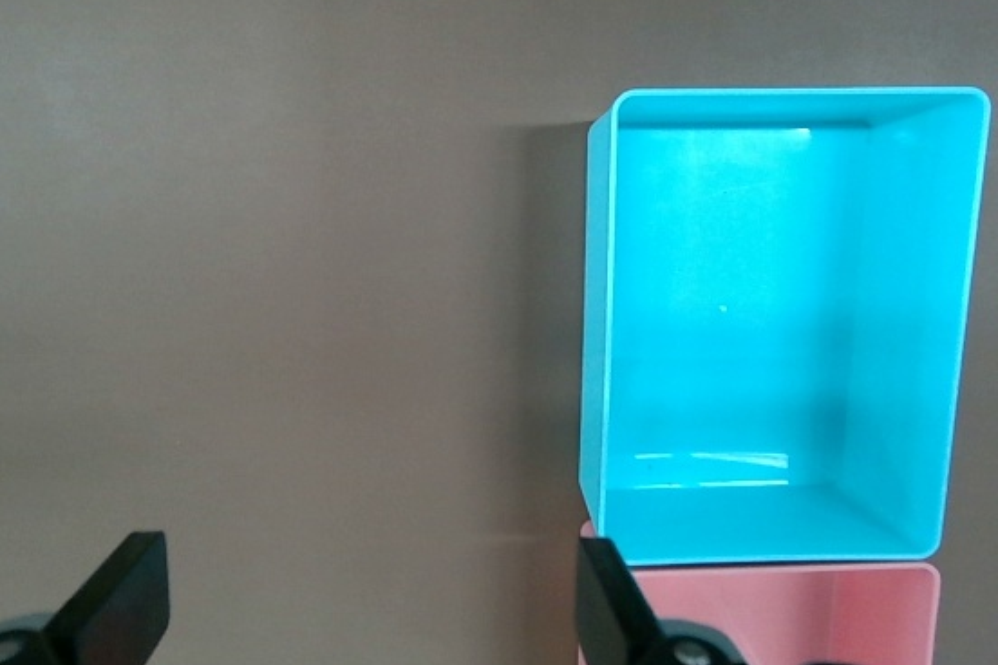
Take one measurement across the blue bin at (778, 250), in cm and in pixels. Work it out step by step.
Physical size ≈ 31.6 cm
Edge pixels: (778, 558), (789, 90)
Size in pixels = √((789 − 778)² + (558 − 90)²) = 468 px
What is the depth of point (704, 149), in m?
0.534
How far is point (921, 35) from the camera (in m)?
0.521
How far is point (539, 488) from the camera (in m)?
0.576
